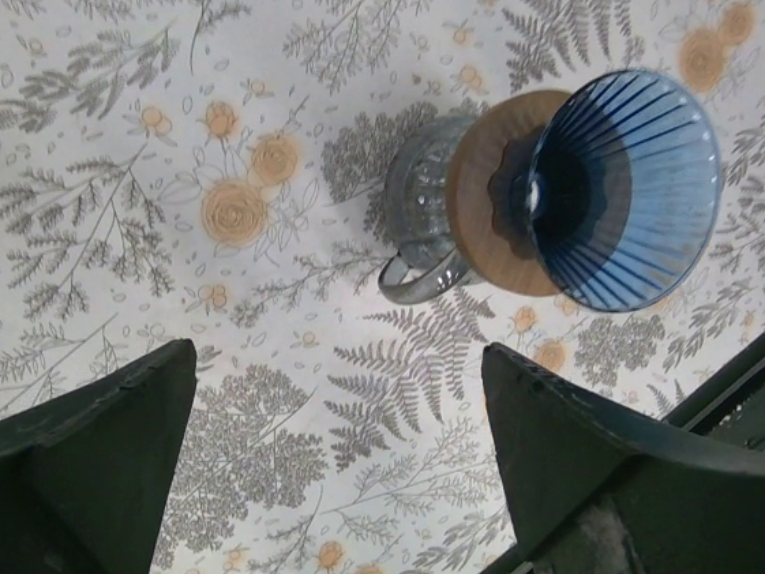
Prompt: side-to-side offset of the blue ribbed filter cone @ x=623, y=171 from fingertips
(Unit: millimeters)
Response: right by 135

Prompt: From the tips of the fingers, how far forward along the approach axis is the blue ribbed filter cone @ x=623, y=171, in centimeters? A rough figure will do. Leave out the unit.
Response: 12

